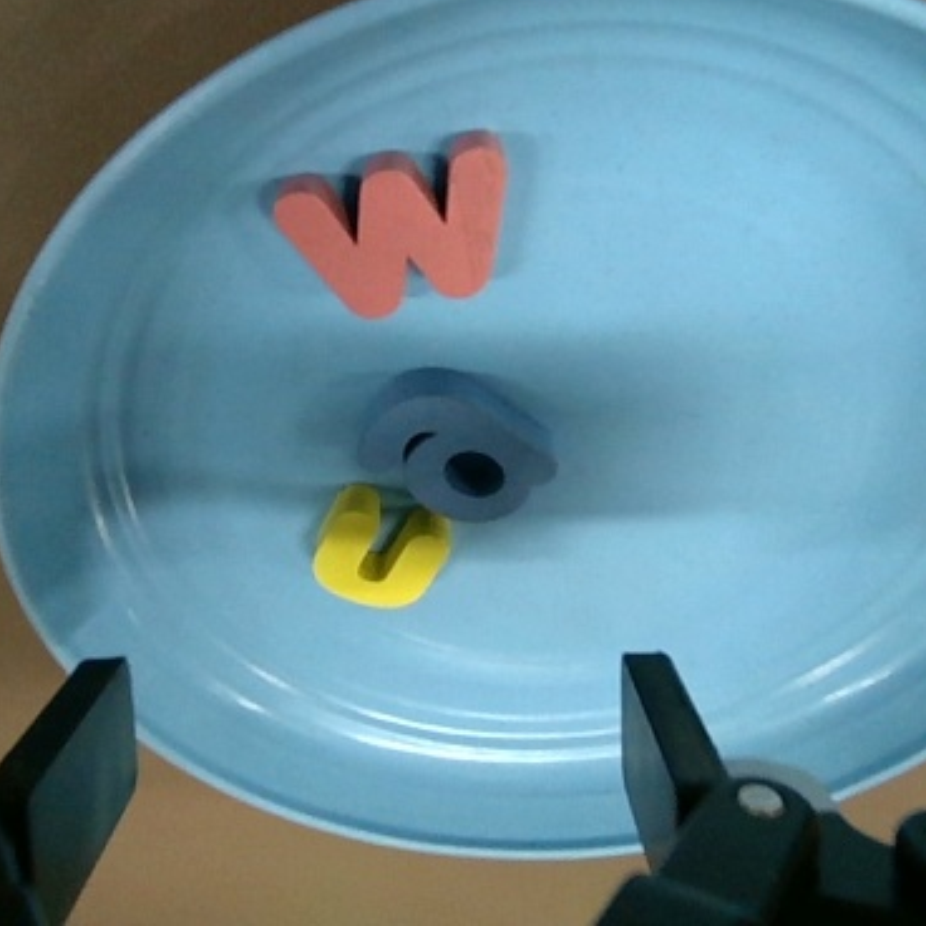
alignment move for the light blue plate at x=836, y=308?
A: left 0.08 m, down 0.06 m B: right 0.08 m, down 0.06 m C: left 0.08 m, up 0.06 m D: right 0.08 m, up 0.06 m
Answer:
D: right 0.08 m, up 0.06 m
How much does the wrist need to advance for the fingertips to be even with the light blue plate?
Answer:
0.01 m.
